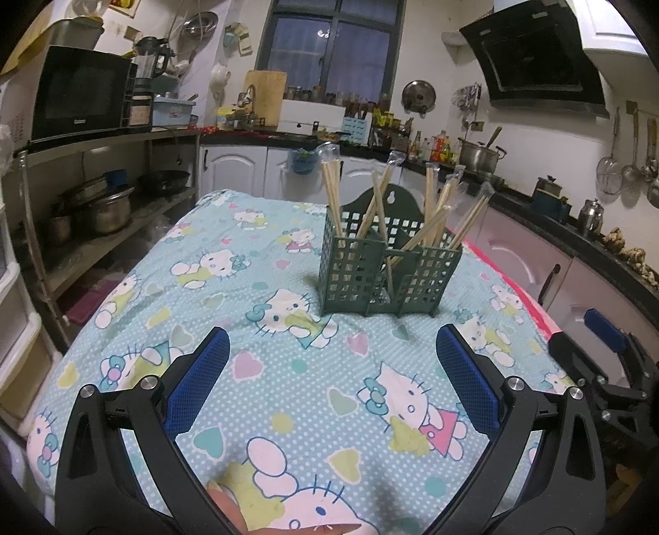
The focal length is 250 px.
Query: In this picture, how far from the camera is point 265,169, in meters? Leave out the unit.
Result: 1.386
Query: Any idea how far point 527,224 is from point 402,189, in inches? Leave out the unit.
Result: 19.9
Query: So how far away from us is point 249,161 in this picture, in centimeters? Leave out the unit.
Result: 135.0
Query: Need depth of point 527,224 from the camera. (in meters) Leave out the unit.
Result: 0.547
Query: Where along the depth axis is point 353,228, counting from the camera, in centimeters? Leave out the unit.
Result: 34.7
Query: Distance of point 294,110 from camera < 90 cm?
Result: No
